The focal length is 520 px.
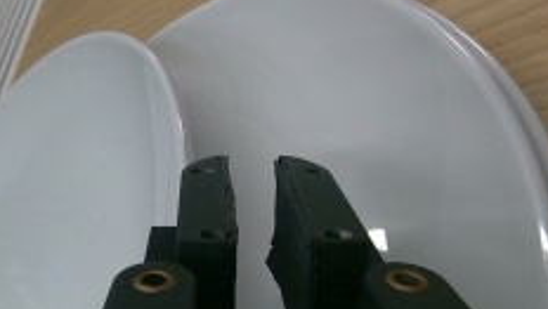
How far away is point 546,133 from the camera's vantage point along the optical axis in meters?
0.116

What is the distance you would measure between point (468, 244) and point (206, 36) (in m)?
0.118

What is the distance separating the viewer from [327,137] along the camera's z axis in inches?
5.00

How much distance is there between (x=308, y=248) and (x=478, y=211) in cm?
3.4

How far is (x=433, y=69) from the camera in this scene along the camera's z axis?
0.375 ft

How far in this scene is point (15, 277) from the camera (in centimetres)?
18.3

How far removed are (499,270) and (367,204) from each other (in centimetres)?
3.2

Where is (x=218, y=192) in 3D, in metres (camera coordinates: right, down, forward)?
(-0.010, 0.006, 0.087)

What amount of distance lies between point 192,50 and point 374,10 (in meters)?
0.076

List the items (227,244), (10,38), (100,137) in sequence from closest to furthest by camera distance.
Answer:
(227,244) < (100,137) < (10,38)

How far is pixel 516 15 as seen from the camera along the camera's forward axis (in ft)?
0.440

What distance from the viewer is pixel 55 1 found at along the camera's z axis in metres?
0.380

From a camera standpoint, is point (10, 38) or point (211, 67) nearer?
point (211, 67)

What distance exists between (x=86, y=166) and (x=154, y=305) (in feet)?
0.458

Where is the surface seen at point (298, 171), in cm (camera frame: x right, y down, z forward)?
(0.4, 0.3, 9.3)

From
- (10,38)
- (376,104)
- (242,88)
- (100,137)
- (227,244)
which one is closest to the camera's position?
(227,244)

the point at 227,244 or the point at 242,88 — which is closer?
the point at 227,244

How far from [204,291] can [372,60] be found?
2.88 inches

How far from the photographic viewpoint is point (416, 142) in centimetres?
10.4

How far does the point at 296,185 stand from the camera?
0.088 metres

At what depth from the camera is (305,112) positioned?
0.136 metres

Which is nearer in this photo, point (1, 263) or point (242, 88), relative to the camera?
point (242, 88)

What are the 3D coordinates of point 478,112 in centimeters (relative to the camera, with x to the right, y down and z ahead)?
(4.2, -0.9, 11.3)
